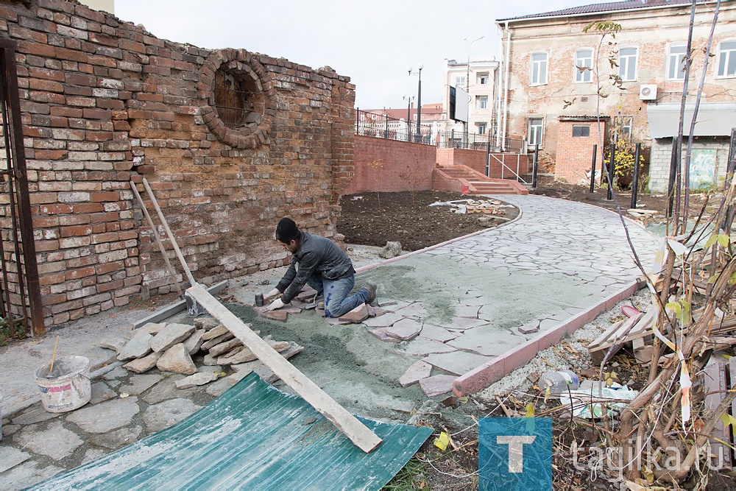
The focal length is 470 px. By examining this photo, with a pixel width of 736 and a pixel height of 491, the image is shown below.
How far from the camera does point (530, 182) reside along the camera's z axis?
2373 centimetres

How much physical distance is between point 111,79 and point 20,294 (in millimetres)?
2335

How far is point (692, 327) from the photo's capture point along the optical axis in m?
2.25

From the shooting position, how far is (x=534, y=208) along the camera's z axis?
586 inches

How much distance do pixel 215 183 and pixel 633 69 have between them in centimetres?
2698

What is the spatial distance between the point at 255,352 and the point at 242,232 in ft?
10.6

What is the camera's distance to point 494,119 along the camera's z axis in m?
32.0

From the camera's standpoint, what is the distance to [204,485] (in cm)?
251

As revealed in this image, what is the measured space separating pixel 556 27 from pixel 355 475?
29.7m

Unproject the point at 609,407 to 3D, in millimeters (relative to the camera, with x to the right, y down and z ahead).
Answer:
(1438, 963, 2818)

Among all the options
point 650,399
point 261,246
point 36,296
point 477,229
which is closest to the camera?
point 650,399

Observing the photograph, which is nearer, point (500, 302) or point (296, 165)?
point (500, 302)

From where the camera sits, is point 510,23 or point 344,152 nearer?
point 344,152

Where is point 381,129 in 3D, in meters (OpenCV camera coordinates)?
(0.51, -4.30, 17.64)

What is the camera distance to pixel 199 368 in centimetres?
392

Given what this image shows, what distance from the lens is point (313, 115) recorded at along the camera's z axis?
7.56 meters

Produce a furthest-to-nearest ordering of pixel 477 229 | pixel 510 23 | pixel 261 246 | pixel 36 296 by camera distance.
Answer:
pixel 510 23 > pixel 477 229 > pixel 261 246 > pixel 36 296

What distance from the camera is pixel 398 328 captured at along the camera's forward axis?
471 cm

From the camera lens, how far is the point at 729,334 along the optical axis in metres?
3.30

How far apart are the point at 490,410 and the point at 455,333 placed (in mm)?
1336

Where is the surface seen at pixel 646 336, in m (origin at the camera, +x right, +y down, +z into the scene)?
(2.33, 0.76, 3.96)

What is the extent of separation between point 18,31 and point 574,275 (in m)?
7.02

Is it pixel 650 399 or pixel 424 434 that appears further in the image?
pixel 424 434
